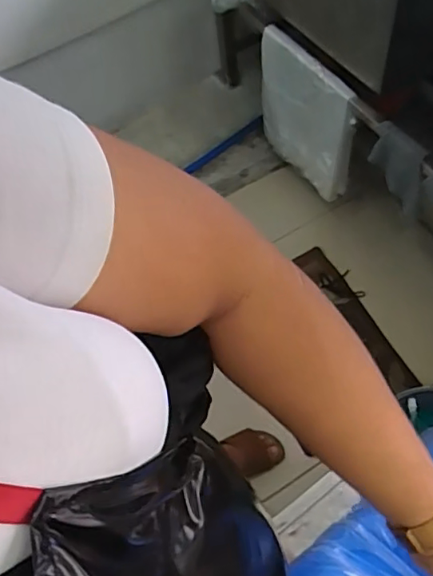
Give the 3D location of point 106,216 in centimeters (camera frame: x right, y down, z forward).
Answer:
(-4.3, -2.9, 21.9)

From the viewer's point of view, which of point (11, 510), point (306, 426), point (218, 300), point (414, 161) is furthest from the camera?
point (414, 161)

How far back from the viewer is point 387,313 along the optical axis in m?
1.542

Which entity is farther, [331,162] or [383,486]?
[331,162]

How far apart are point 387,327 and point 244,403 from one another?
1.672 feet

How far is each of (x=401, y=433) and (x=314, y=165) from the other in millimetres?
1217

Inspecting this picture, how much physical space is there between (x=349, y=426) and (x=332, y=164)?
117.6 cm

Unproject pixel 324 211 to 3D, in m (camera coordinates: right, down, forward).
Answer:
(0.336, -0.237, 1.678)

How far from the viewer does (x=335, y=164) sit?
4.594 feet

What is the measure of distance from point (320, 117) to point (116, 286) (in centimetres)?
121.7

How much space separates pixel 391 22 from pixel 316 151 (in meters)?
0.386

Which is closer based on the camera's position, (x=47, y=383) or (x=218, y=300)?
(x=47, y=383)

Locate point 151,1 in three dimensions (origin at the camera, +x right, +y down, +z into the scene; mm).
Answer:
(-165, -733, 1383)

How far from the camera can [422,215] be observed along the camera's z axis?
1284 millimetres

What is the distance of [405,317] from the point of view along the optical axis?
1.525m

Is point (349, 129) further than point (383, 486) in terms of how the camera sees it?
Yes

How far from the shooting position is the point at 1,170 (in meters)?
0.192

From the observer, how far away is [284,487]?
129.7 centimetres

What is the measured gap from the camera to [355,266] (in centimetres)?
160.8

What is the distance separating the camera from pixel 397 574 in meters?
0.449

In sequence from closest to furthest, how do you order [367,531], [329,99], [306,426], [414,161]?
[306,426]
[367,531]
[414,161]
[329,99]

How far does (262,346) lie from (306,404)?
0.156ft

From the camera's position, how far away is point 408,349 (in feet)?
4.857
